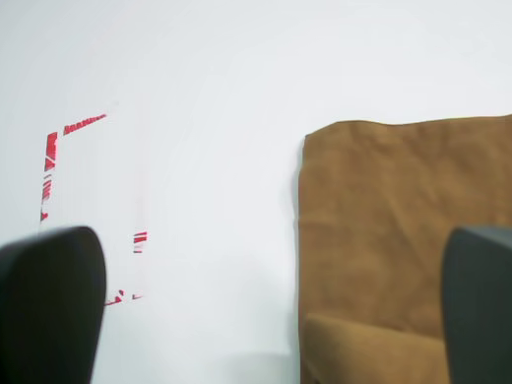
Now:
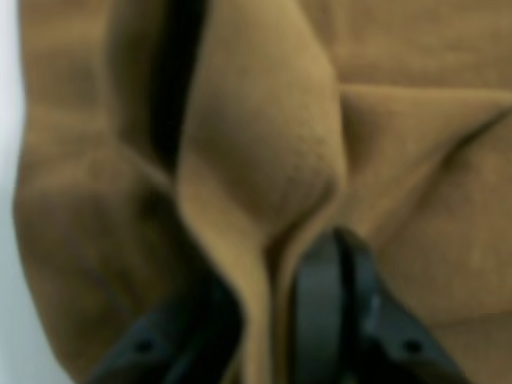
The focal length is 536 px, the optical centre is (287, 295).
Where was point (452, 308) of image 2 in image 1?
out of view
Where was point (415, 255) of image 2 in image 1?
out of view
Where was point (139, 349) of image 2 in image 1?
on the gripper
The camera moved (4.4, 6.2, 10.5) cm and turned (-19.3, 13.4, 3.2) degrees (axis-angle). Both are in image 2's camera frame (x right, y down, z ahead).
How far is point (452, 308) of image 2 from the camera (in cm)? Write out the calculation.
Match in image 1: out of view, so can't triangulate
Estimated depth ~ 12.8 cm
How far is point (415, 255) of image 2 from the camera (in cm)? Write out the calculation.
Match in image 1: out of view, so can't triangulate
Estimated depth ~ 12.9 cm
